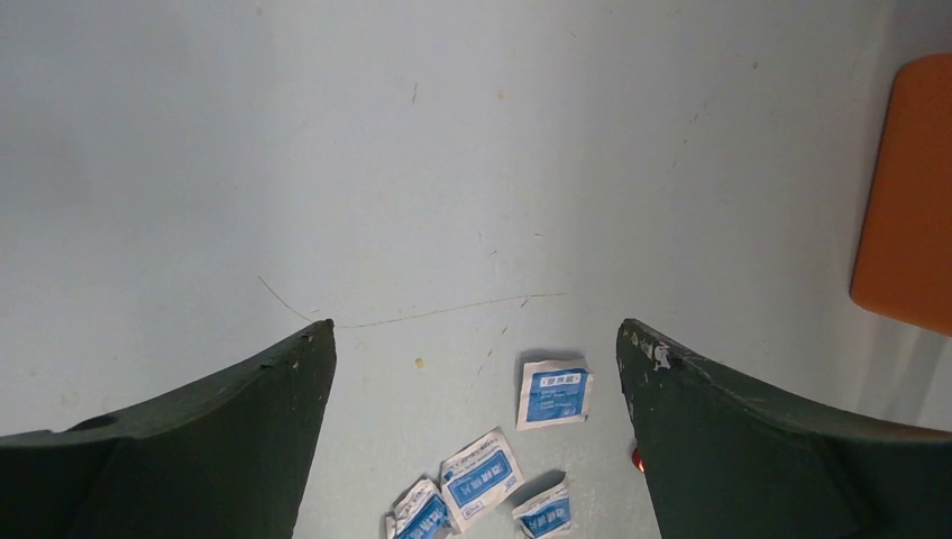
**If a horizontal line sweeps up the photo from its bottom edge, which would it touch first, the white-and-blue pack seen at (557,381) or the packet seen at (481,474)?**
The packet

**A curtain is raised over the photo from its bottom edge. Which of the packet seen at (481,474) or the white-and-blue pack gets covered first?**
The packet

